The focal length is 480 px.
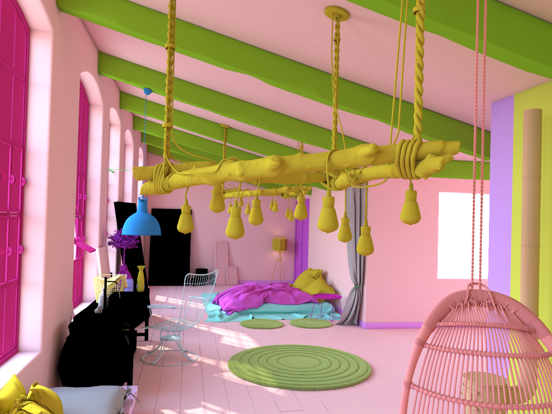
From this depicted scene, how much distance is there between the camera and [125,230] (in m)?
6.31

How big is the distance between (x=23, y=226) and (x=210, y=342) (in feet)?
13.0

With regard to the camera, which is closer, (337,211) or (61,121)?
(61,121)

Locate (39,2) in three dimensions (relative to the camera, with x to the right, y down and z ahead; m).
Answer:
(-1.97, -1.74, 3.97)

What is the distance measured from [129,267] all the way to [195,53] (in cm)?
502

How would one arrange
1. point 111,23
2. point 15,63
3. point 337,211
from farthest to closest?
point 337,211, point 111,23, point 15,63

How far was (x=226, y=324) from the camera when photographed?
8.78 meters

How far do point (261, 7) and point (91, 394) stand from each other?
133 inches

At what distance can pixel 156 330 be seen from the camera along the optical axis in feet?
26.8

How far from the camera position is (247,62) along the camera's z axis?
4673 millimetres

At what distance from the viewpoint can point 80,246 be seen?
610cm

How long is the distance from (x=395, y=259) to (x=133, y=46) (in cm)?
579

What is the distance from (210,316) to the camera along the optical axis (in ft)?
30.6

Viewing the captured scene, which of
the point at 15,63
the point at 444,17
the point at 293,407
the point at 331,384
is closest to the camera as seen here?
the point at 444,17

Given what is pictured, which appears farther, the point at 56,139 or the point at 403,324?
the point at 403,324

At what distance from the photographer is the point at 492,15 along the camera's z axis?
2.90 m

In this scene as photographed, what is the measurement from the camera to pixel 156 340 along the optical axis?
7.47 metres

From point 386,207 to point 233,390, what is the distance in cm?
477

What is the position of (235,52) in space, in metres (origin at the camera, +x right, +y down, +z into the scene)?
(-0.40, -1.56, 4.65)

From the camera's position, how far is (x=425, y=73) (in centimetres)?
418

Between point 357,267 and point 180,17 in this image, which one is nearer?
point 180,17

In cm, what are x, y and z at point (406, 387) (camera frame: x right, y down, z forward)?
(63, 84, 229)

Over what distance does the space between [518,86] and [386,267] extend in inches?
210
